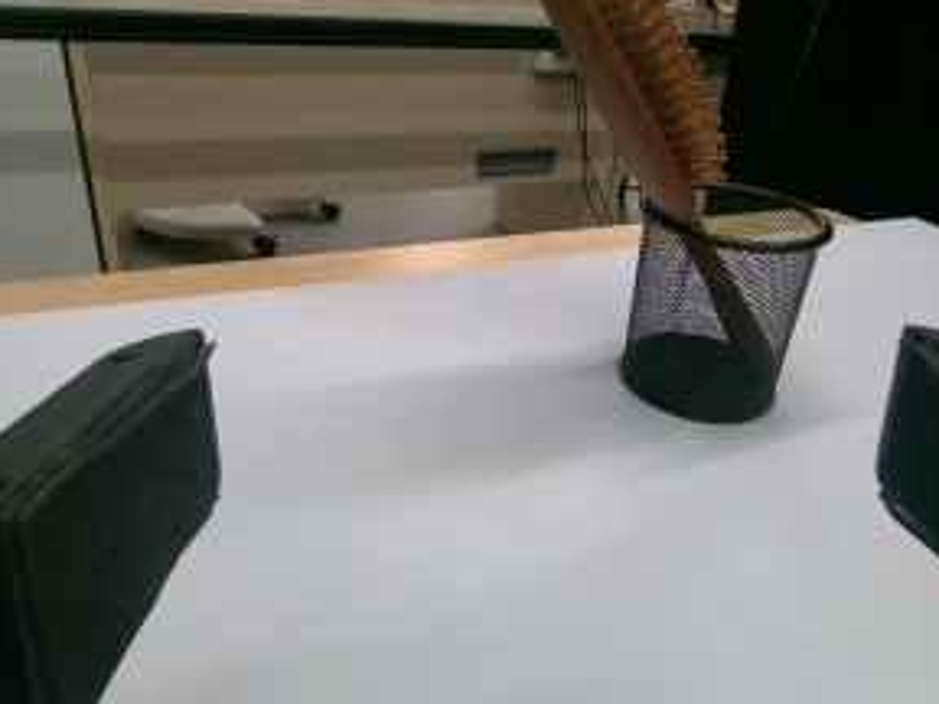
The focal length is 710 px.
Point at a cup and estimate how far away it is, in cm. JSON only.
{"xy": [725, 262], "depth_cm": 31.4}
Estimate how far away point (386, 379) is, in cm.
36.6
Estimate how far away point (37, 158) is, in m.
1.240
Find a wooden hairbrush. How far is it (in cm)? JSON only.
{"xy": [604, 4], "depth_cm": 27.3}
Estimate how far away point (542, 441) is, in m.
0.329
